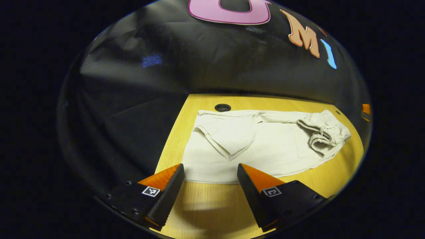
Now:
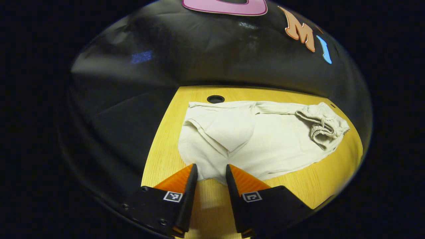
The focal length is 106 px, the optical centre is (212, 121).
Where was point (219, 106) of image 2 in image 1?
[226, 114]
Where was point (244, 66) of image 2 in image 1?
[250, 75]
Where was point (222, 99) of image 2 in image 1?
[229, 108]
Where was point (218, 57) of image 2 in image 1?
[226, 67]
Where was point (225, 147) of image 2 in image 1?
[228, 151]
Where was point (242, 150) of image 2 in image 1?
[242, 154]
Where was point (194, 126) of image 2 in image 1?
[202, 132]
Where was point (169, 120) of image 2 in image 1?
[179, 126]
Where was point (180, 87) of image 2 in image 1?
[189, 95]
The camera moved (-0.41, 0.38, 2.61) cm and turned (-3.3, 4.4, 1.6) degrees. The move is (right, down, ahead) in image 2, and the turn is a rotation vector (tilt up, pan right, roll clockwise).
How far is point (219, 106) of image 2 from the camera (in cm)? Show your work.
Same point in image 1: (226, 114)
Lens distortion: small
Without the rotation = (226, 114) rotated by (3.3, -4.4, -1.6) degrees = (218, 108)
Disparity in y = 108 - 106 = 2 px, too small to triangulate
Depth by eye: about 27.2 cm
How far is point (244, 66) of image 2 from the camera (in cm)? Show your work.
Same point in image 1: (250, 75)
Lens distortion: too large to triangulate
Depth by eye: about 32.0 cm
